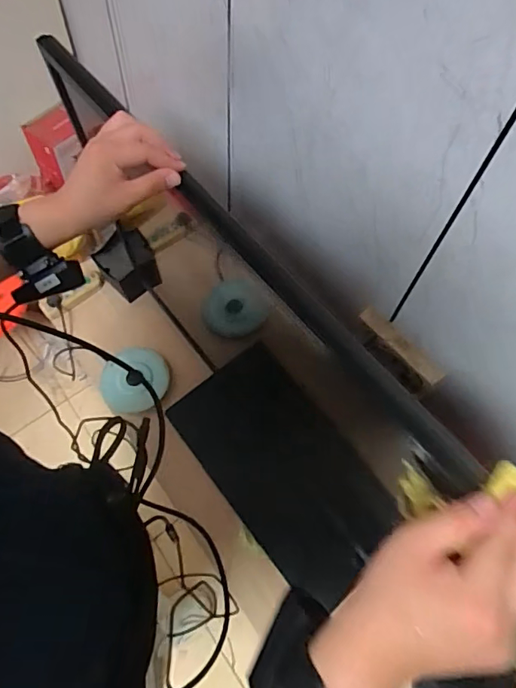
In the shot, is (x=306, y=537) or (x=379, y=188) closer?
(x=379, y=188)

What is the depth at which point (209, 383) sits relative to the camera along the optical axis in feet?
3.656

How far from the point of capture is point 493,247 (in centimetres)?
50.3

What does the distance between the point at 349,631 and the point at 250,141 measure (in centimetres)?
69.9

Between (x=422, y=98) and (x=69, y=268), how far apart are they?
0.400 m

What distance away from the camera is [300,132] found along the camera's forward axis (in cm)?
65.1

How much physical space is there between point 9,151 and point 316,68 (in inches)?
41.45

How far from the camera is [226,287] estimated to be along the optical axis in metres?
1.251

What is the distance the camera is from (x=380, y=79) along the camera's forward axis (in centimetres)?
48.4

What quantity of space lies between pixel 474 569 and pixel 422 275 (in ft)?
1.290

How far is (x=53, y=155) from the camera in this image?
123.7 cm

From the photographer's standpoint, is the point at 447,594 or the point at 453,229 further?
the point at 453,229

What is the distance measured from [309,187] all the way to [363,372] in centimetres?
47.0

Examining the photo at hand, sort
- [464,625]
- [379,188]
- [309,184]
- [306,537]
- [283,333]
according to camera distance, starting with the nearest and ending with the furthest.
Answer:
[464,625] → [379,188] → [309,184] → [306,537] → [283,333]

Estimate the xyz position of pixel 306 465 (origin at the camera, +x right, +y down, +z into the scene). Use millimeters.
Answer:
(97, 244, 1043)

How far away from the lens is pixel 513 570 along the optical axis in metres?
0.321

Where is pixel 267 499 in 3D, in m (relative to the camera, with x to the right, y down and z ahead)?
(0.015, 0.309, 1.030)

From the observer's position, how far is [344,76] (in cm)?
52.2

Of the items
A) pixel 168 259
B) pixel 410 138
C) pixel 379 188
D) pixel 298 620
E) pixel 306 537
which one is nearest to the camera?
pixel 298 620

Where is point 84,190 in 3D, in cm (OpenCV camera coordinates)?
(-17.3, -15.4, 45.0)

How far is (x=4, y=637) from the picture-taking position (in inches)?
14.77

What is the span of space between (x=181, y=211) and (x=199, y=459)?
0.643 metres

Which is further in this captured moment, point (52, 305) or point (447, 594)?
point (52, 305)
